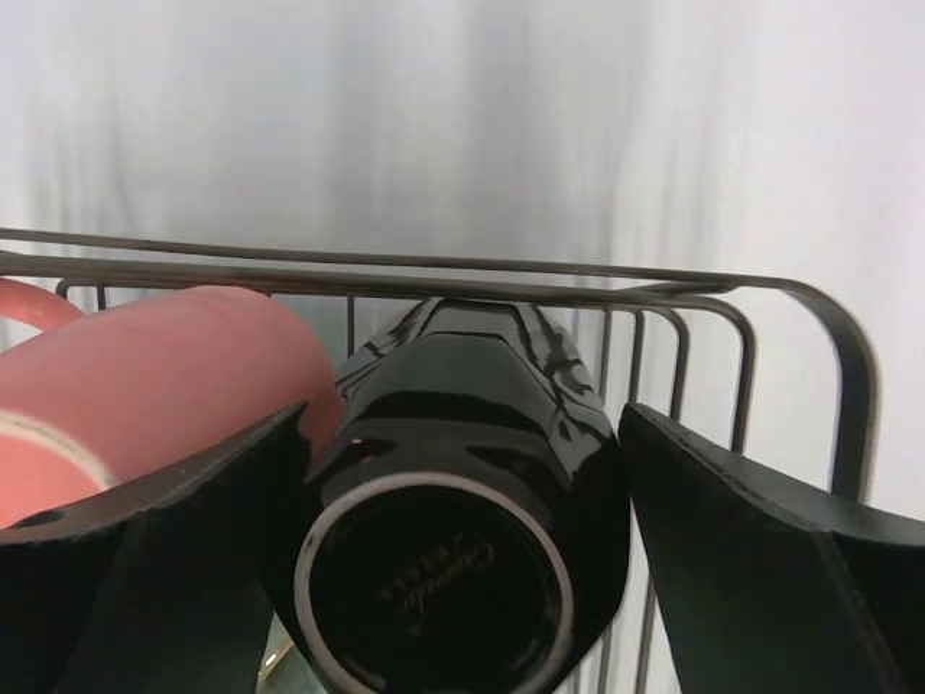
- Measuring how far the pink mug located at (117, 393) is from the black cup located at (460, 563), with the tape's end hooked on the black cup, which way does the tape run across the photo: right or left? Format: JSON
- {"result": "left"}
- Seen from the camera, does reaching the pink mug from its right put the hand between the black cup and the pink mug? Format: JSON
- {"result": "yes"}
